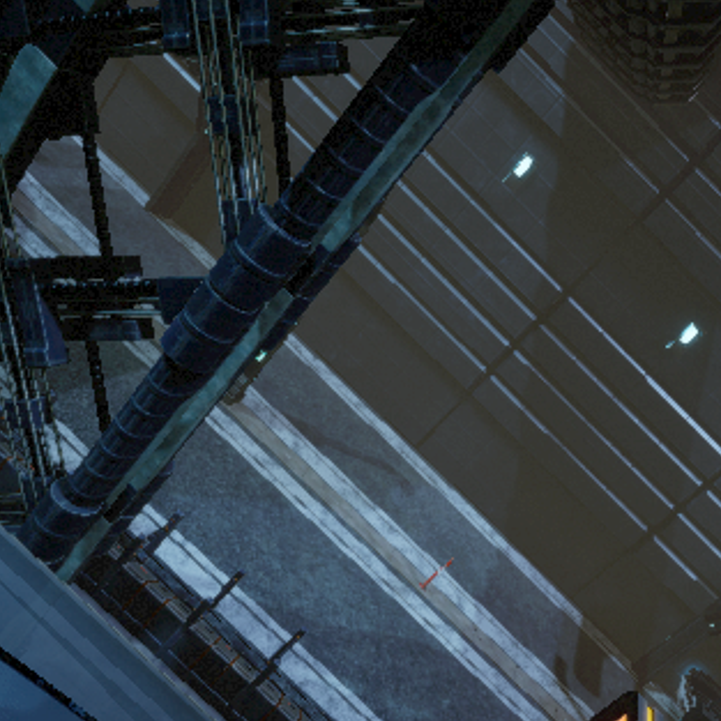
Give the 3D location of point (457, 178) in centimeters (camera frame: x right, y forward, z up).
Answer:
(255, 1872, 442)

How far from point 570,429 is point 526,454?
4.74 ft

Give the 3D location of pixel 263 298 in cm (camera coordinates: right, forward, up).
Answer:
(-64, 567, 42)

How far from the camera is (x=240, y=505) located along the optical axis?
1393cm

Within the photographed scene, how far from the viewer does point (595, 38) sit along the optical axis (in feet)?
48.1

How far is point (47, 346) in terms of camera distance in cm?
635

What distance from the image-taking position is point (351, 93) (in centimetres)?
1892

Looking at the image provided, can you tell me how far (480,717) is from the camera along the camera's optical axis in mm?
13285

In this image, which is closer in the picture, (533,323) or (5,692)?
(5,692)

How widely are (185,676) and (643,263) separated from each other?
43.5ft

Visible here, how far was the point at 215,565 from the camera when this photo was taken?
12386 millimetres

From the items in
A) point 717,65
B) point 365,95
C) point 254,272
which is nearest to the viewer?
point 365,95

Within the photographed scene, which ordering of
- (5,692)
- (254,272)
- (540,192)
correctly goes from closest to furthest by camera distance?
(5,692)
(254,272)
(540,192)

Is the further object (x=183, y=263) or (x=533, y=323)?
(x=183, y=263)

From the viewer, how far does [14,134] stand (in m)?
7.04

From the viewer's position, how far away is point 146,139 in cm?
2141

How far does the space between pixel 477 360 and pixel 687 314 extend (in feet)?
17.6

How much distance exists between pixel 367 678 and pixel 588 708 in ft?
21.9

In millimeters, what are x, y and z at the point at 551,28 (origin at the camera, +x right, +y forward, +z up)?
(4423, 16916, 7357)

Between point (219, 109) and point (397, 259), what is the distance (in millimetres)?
13933

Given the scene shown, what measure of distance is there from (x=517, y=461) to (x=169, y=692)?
1145 cm

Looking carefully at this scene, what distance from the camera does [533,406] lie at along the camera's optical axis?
18517mm

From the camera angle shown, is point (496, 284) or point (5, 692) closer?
point (5, 692)
